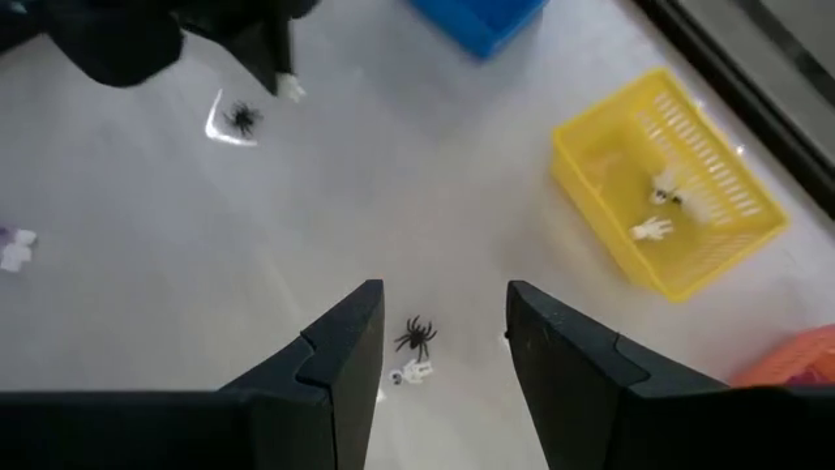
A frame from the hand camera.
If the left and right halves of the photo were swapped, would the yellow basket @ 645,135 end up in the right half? no
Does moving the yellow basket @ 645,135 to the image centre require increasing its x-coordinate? no
